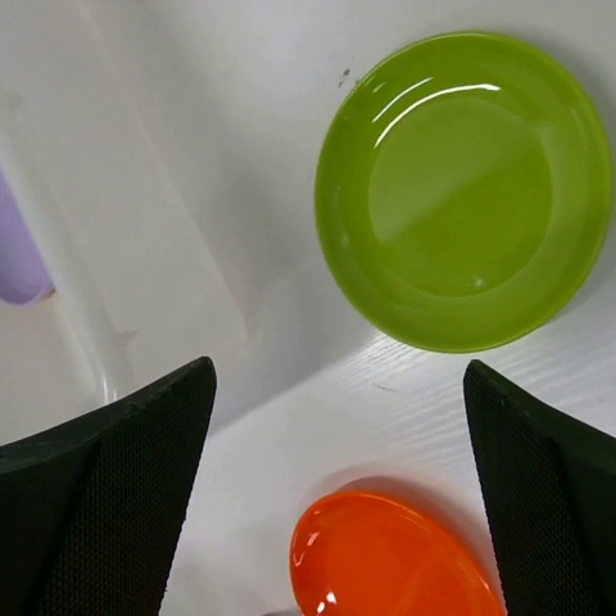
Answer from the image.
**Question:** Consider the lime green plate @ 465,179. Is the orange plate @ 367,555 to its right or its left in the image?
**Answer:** left

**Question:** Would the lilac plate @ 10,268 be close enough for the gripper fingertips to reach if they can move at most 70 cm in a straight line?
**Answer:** yes

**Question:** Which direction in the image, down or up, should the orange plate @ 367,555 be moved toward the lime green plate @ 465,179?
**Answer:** up

